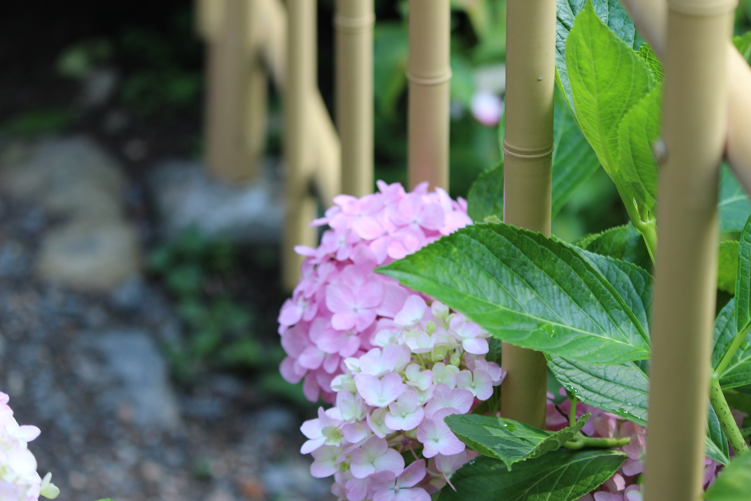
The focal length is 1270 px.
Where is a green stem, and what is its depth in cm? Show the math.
Pixel: (726, 417)
Edge pixels: (712, 375), (741, 452)
Span in the image = √((741 − 712)² + (452 − 375)²) = 82 px
Real span ≈ 4.1 cm
Depth = focal length × real span / span in the image = 1270 × 4.1 / 82 = 63.5 cm
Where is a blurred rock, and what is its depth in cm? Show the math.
Pixel: (216, 203)
Edge pixels: (150, 189), (282, 216)
Span in the image = √((282 − 150)² + (216 − 189)²) = 135 px
Real span ≈ 23.9 cm
Depth = focal length × real span / span in the image = 1270 × 23.9 / 135 = 224.8 cm
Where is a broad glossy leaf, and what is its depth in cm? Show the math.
Pixel: (527, 293)
Edge pixels: (394, 261), (646, 338)
Span in the image = √((646 − 394)² + (338 − 261)²) = 264 px
Real span ≈ 13.0 cm
Depth = focal length × real span / span in the image = 1270 × 13.0 / 264 = 62.5 cm
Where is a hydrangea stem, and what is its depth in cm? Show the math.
Pixel: (596, 442)
Edge pixels: (563, 444), (630, 441)
Span in the image = √((630 − 563)² + (444 − 441)²) = 67 px
Real span ≈ 3.5 cm
Depth = focal length × real span / span in the image = 1270 × 3.5 / 67 = 66.3 cm
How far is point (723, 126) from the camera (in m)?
0.514
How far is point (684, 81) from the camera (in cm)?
50.7
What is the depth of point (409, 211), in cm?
74.3
